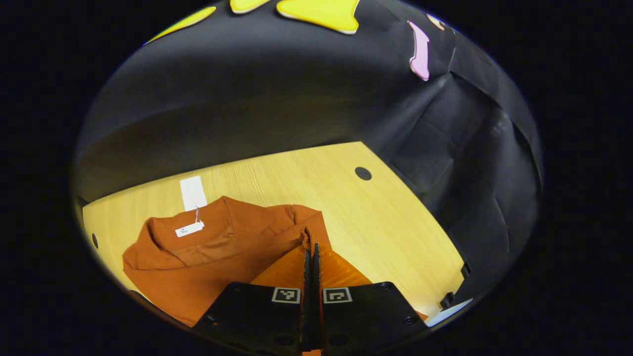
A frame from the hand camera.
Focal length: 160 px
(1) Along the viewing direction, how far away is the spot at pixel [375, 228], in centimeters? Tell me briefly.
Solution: The spot at pixel [375, 228] is at a depth of 30.9 cm.
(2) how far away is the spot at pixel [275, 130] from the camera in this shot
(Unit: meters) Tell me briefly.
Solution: The spot at pixel [275, 130] appears at a camera distance of 0.311 m.
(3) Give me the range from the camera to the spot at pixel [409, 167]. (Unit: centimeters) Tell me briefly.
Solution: The spot at pixel [409, 167] appears at a camera distance of 79.4 cm.
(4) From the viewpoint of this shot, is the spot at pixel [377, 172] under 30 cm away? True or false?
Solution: false
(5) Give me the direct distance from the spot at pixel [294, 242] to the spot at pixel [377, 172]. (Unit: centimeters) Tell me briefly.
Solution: distance from the spot at pixel [294, 242] to the spot at pixel [377, 172] is roughly 35.1 cm
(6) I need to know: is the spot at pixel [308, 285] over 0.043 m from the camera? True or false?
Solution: true
